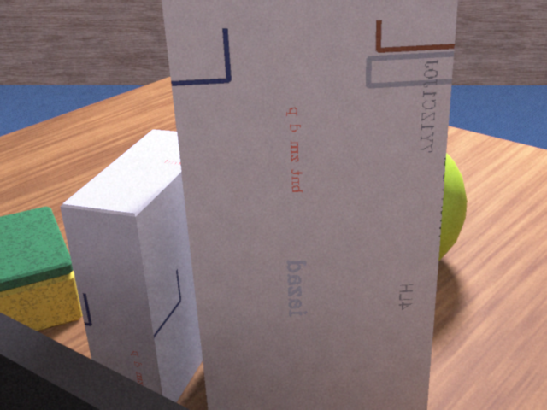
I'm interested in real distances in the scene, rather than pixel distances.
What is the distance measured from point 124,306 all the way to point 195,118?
90mm

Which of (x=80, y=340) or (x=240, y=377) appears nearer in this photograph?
(x=240, y=377)

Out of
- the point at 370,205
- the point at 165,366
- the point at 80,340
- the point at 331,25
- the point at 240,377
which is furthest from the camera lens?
the point at 80,340

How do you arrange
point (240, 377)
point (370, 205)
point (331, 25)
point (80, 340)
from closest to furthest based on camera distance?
point (331, 25) → point (370, 205) → point (240, 377) → point (80, 340)

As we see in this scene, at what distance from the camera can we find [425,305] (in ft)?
0.717

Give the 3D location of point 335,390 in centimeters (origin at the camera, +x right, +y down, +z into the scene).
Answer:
(2.0, 5.9, 23.3)

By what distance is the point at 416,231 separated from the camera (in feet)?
0.677

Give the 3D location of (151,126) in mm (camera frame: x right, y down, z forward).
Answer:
(-89, -57, 532)

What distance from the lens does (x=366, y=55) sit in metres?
0.182

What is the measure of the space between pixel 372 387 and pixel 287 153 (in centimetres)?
8.7

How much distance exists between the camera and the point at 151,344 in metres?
0.255

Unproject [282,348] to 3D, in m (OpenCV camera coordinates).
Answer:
(0.003, 0.044, 0.224)

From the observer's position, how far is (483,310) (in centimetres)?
32.2

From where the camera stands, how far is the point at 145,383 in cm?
26.5

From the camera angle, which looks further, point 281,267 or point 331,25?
point 281,267

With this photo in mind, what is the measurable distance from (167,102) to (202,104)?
0.398m

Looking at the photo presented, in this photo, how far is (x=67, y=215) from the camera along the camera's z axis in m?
0.239

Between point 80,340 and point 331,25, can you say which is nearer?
point 331,25

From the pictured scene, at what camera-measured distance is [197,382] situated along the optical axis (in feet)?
0.948

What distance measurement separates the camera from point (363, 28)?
0.179 metres

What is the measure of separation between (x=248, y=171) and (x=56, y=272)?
149 millimetres

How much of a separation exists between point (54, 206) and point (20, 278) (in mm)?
127

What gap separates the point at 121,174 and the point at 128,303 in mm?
45
